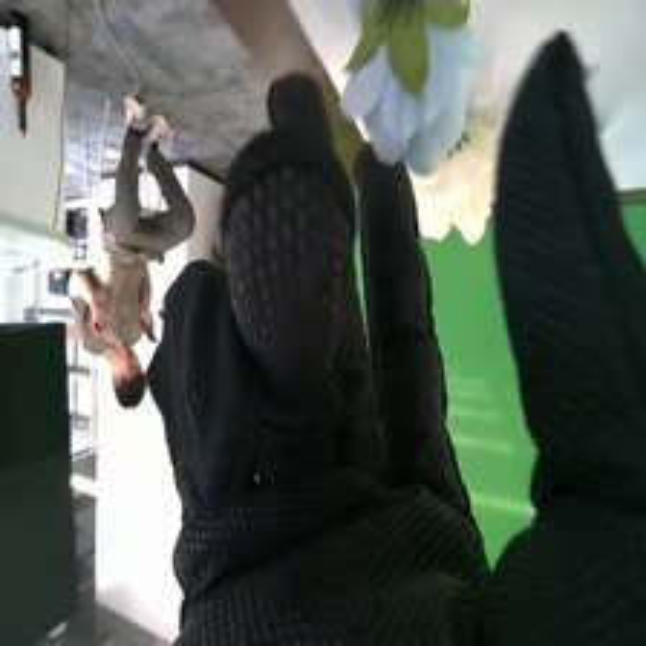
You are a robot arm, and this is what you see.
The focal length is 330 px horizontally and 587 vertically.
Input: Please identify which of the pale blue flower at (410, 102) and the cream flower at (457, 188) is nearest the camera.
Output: the pale blue flower
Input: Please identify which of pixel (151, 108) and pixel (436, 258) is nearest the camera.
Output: pixel (436, 258)
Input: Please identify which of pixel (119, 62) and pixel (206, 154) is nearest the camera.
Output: pixel (119, 62)
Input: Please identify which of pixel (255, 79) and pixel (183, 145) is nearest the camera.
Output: pixel (255, 79)
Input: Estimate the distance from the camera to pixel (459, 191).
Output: 17 cm
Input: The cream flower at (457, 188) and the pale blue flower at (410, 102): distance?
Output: 8 cm
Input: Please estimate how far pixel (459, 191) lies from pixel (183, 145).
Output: 261 cm
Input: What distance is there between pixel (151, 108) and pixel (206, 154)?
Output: 50 cm
